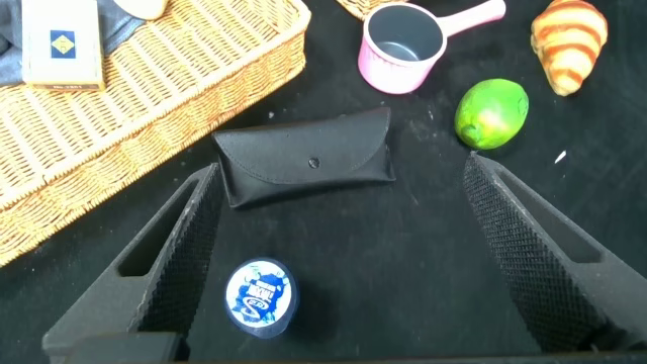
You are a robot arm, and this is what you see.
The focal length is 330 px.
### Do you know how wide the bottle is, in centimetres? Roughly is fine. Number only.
5

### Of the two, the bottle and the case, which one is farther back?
case

